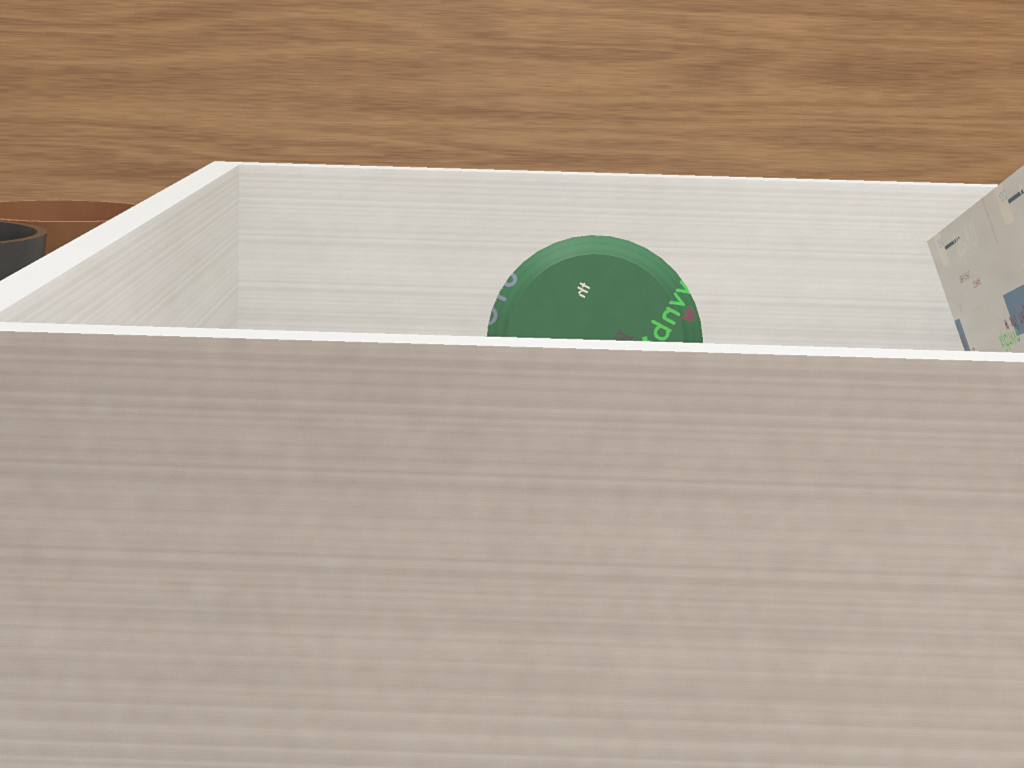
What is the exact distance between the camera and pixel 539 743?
1.449ft

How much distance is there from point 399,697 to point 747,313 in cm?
40.4

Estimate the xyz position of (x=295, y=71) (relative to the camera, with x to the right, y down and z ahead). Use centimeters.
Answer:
(-11.4, -16.5, 116.1)

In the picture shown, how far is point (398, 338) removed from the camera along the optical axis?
43.3 centimetres

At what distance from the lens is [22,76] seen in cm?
114.6

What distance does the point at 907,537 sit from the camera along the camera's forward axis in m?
0.433

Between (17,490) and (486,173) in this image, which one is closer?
(17,490)

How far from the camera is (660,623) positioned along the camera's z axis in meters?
0.437

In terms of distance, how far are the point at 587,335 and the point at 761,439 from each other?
0.614 feet

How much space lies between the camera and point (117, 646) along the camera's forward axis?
17.29 inches

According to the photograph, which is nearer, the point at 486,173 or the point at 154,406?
the point at 154,406

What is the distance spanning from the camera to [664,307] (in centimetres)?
61.4

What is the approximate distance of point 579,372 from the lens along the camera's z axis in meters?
0.428

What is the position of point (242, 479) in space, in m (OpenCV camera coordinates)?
(-0.053, 0.019, 0.433)

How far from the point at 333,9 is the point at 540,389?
2.498 ft

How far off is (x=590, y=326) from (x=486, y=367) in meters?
0.188

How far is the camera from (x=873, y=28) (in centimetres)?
119.0

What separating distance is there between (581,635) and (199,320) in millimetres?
318

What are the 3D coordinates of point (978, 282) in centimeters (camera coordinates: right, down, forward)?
(15.0, -3.3, 71.0)

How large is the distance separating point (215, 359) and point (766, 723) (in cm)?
13.1
